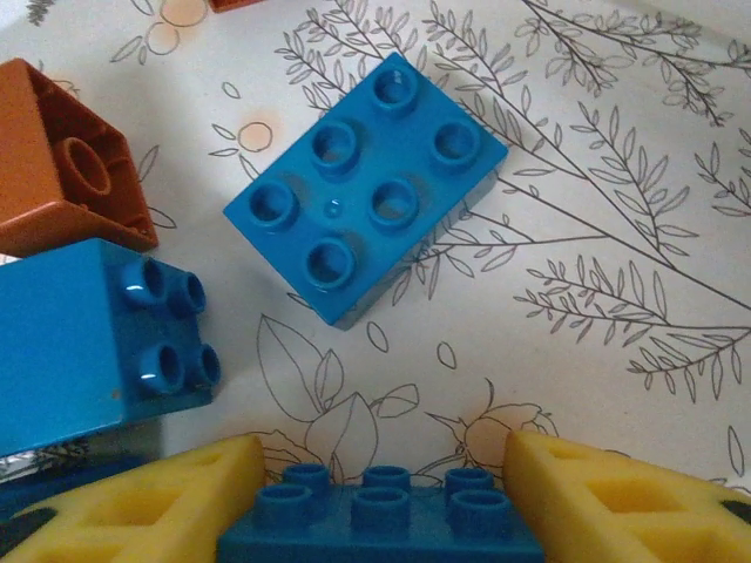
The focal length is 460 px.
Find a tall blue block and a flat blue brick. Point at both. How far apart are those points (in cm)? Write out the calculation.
Tall blue block: at (82, 340), depth ≈ 7.4 cm
Flat blue brick: at (381, 516), depth ≈ 7.0 cm
Offset in the image plane ≈ 5.5 cm
Depth offset = 7.4 - 7.0 = 0.4 cm
Straight-line distance = √(offset in the image plane² + depth offset²) = √(5.5² + 0.4²) = 5.5 cm
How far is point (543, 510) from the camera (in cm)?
7.2
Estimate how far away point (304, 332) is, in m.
0.103
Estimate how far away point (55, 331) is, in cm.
7.5
